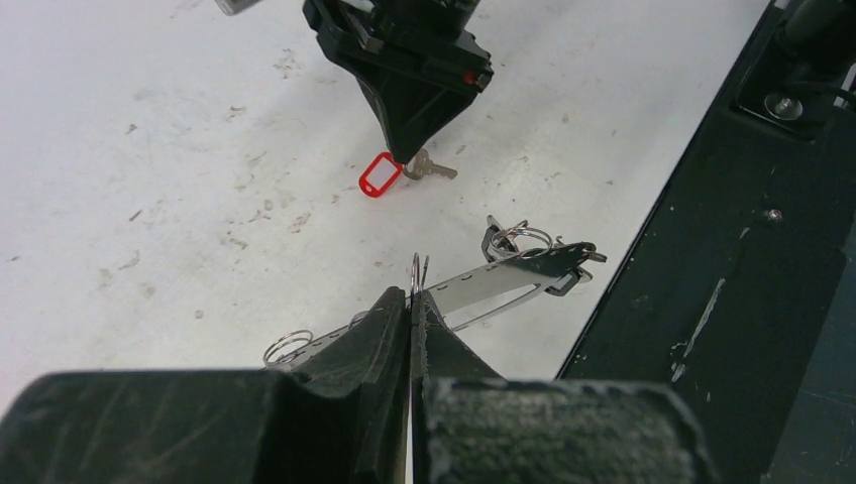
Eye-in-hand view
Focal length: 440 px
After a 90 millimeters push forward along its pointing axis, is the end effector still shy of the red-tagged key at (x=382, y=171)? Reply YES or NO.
YES.
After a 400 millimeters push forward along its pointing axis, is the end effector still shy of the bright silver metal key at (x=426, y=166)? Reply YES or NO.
NO.
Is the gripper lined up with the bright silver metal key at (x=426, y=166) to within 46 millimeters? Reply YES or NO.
NO.
